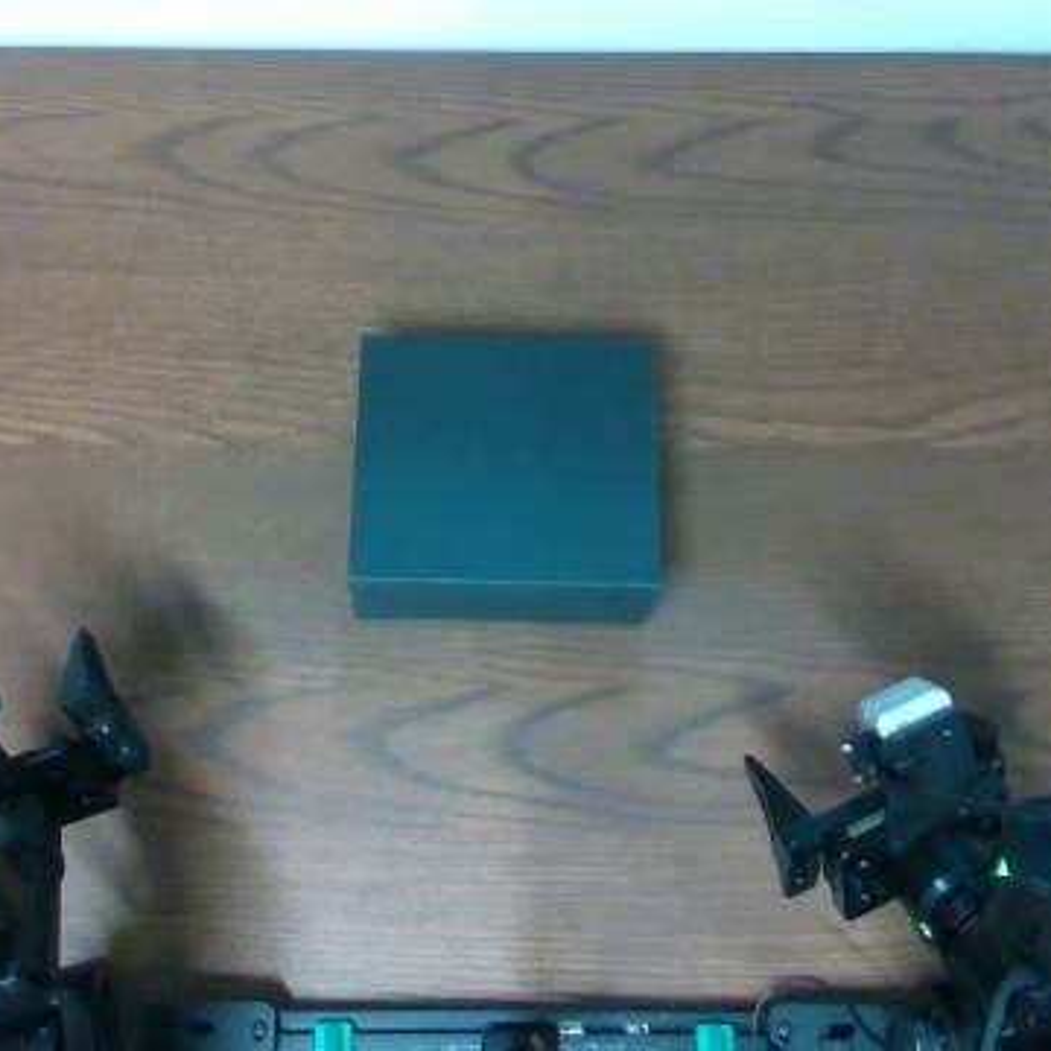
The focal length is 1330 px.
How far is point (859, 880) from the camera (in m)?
0.717
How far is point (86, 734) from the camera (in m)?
0.712
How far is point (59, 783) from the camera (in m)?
0.704
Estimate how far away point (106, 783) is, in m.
0.717
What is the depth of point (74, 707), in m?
0.703
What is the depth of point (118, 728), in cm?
71.4
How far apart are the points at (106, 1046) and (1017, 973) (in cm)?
45.3
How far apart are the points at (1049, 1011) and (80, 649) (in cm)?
52.8
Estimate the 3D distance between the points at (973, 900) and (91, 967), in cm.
45.6
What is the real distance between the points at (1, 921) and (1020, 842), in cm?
46.3
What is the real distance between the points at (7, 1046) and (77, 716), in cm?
17.3
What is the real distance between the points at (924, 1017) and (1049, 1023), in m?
0.095
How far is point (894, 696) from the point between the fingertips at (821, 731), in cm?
4.8
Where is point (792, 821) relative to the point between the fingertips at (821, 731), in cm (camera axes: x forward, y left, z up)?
-8.3, 3.6, -3.6
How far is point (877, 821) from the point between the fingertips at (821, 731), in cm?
10.0
